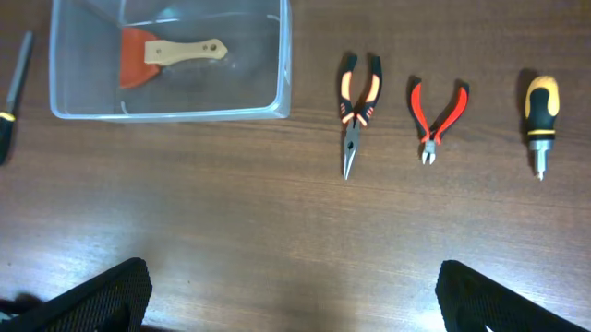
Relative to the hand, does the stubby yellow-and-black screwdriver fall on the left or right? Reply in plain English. Right.
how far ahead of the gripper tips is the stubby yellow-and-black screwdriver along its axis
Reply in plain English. 27cm or so.
